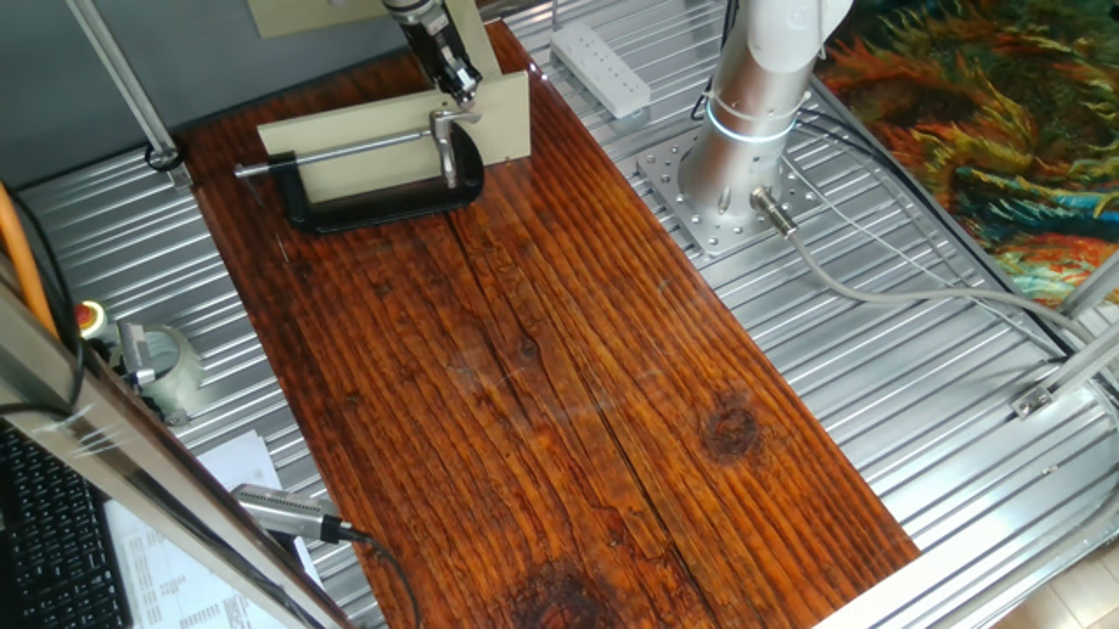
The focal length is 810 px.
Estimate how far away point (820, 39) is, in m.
0.960
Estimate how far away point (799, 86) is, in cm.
103.6
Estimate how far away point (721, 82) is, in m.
1.070
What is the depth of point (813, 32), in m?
0.944
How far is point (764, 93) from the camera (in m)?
1.032
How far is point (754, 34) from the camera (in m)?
0.956
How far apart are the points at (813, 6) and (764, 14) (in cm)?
5.4
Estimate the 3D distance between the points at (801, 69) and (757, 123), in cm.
9.7
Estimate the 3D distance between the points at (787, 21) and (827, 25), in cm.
5.2
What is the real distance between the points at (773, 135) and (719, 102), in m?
0.088
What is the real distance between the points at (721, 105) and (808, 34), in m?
0.170
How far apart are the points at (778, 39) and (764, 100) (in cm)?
10.4
